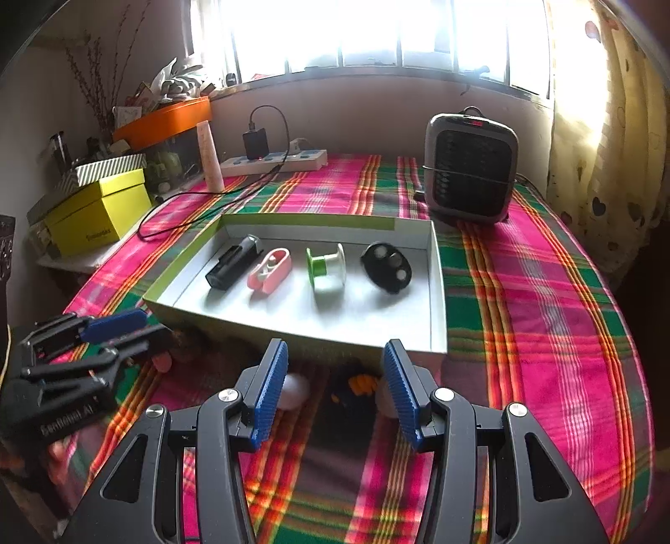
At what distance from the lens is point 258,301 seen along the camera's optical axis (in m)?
0.219

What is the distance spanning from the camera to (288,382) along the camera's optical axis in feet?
0.457

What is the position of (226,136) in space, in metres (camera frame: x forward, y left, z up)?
(0.595, 0.298, 0.403)

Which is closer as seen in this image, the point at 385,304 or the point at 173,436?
the point at 173,436

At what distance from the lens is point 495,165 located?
231mm

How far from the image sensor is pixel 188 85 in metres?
0.397

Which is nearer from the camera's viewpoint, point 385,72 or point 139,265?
point 139,265

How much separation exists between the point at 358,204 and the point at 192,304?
0.798 feet

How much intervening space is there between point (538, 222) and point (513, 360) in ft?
0.890

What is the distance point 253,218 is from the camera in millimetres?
275

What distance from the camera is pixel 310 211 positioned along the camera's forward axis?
337 mm

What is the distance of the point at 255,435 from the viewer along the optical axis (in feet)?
0.214

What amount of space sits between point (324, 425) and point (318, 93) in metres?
0.649

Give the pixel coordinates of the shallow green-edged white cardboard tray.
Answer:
(436,293)

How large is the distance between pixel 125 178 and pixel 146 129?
0.159m

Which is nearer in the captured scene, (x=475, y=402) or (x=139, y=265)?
(x=475, y=402)

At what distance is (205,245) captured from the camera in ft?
0.859

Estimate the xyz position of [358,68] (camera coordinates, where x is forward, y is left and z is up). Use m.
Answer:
(0.448, -0.059, 0.495)
